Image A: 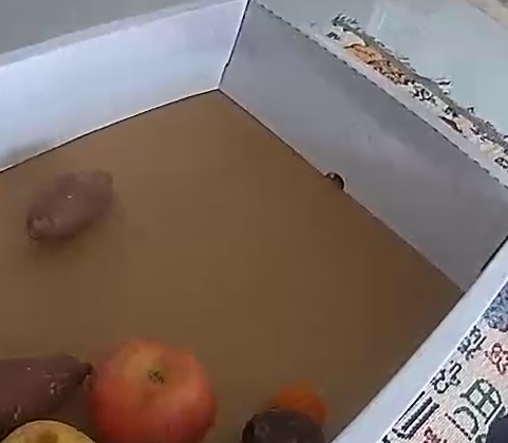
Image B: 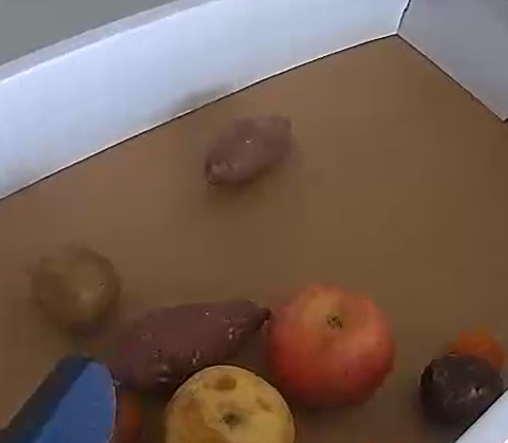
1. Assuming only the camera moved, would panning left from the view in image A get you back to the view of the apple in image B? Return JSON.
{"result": "yes"}
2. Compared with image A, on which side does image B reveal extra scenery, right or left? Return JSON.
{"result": "left"}
